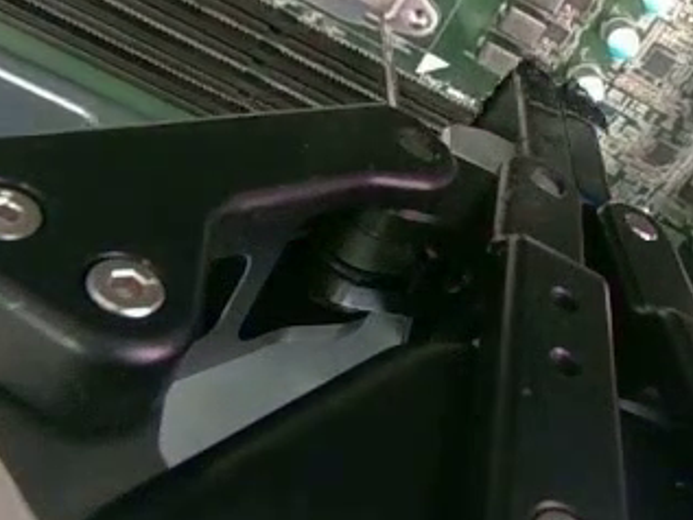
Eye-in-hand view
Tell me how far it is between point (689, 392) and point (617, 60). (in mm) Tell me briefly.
Point (689, 392) and point (617, 60) sit about 142 mm from each other.
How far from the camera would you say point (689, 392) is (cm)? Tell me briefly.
Point (689, 392) sits 8.6 cm from the camera.
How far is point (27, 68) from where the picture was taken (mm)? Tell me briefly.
From where the picture was taken, point (27, 68) is about 233 mm away.
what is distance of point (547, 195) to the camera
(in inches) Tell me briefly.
Point (547, 195) lies at roughly 4.5 in from the camera.
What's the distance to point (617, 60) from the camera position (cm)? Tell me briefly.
The z-distance from the camera to point (617, 60) is 20.9 cm.
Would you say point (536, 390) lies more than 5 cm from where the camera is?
yep
